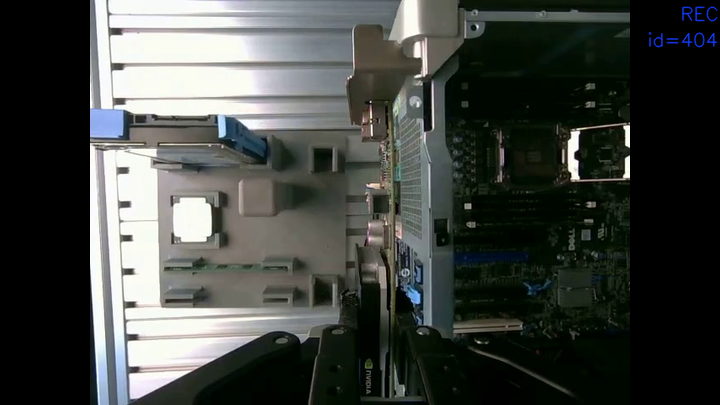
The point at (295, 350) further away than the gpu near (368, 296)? No.
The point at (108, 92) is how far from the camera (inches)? About 15.1 inches.
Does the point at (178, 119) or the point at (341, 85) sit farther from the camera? The point at (341, 85) sits farther back.
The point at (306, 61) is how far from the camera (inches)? Roughly 15.4 inches from the viewpoint.
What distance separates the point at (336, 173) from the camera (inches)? I'd say 15.6 inches.
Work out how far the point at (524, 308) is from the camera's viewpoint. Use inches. 15.7 inches, roughly.
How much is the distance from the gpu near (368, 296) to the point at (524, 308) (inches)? 13.4 inches
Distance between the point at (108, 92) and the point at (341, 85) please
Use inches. It's about 10.8 inches.
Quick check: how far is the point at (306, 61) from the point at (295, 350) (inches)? It's about 14.5 inches.
